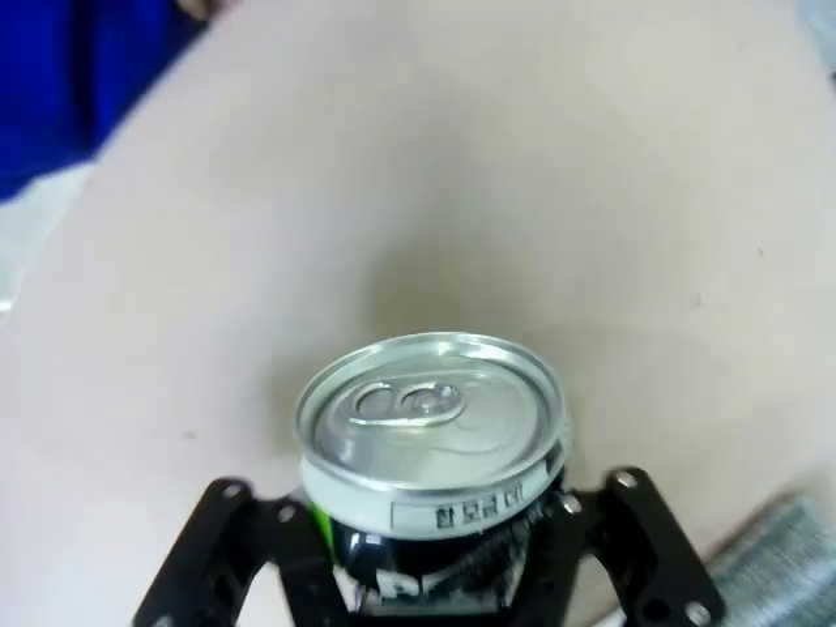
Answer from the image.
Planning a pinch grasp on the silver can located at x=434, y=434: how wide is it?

2.4 inches

